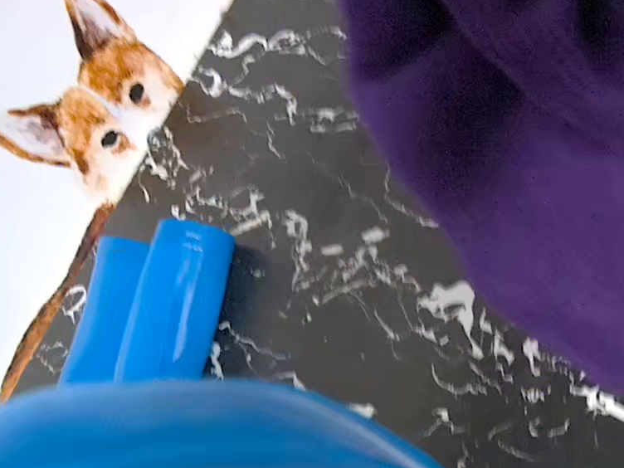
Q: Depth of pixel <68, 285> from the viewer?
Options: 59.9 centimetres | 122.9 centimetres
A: 59.9 centimetres
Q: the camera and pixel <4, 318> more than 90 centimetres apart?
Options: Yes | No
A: No
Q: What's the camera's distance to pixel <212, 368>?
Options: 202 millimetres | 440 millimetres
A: 440 millimetres
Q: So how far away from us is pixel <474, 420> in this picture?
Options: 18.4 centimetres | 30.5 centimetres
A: 30.5 centimetres
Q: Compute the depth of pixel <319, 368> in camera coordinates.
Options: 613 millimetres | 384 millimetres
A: 384 millimetres
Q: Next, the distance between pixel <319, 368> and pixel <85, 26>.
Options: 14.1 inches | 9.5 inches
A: 14.1 inches
